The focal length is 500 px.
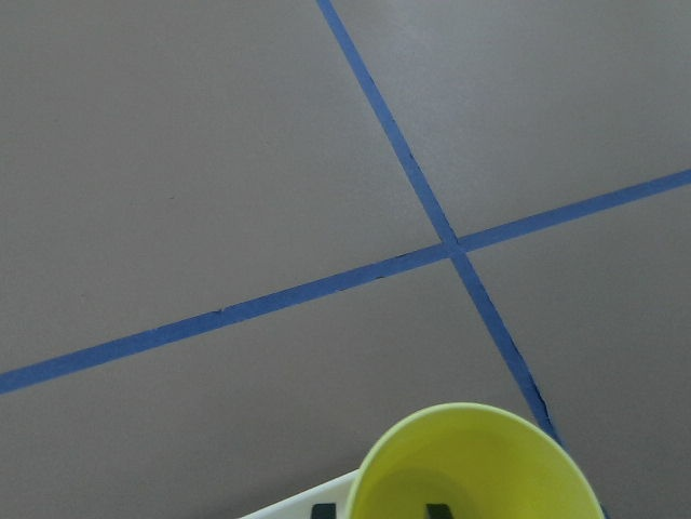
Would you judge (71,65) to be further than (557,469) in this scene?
Yes

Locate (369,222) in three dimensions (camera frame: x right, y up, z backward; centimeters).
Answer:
(1.4, 2.3, -28.9)

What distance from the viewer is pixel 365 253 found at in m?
0.279

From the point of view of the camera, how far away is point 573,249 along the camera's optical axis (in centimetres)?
29.2

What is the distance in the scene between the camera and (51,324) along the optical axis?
0.804 feet

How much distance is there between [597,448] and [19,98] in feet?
1.250

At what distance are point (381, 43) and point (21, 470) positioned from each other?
0.332 metres

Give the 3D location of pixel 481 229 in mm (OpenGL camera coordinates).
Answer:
(79, 19, -293)

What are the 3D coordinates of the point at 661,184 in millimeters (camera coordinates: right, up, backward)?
(203, 50, -322)

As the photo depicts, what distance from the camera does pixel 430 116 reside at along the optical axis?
0.332m

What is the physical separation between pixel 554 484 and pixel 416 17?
0.332 metres

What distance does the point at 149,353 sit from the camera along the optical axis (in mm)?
243

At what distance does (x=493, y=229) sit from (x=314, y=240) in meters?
0.105

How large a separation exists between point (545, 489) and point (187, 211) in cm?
22.1

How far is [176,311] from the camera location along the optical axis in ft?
0.833

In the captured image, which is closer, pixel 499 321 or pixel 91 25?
pixel 499 321

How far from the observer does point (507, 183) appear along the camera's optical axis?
31.1 cm

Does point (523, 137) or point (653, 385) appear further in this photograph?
point (523, 137)

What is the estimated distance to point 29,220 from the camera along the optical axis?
27.1 centimetres

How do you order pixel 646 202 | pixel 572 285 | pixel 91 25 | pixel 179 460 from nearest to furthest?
pixel 179 460 → pixel 572 285 → pixel 646 202 → pixel 91 25

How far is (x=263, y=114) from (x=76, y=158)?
114 mm

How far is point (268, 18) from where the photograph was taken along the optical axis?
365mm

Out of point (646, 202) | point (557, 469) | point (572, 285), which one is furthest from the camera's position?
point (646, 202)
